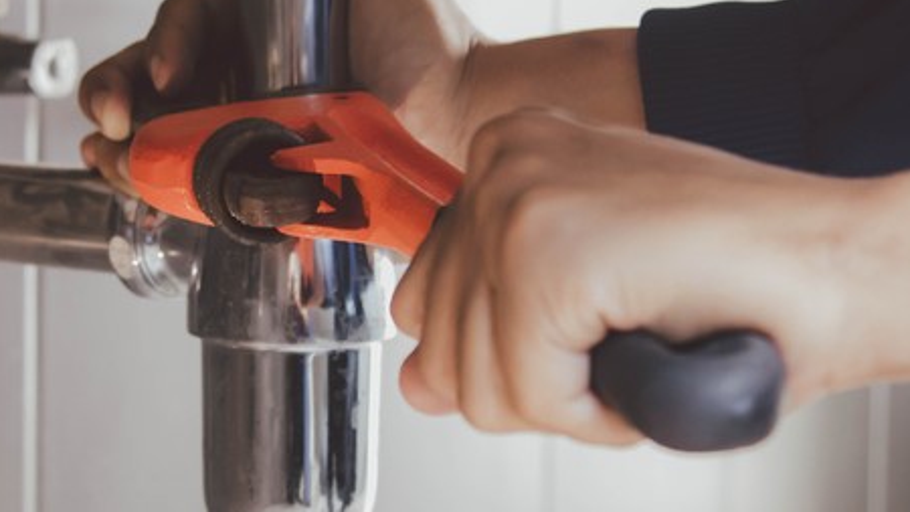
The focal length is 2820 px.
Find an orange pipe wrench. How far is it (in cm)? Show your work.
Pixel: (296, 171)
Edges: (130, 154), (458, 183)
Size in the image = √((458 - 130)² + (183 - 154)²) = 329 px
Actual size ≈ 9.3 cm
Depth = focal length × actual size / size in the image = 2820 × 9.3 / 329 = 79.7 cm
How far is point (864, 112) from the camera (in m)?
0.997
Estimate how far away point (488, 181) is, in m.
0.709
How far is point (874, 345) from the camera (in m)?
0.678
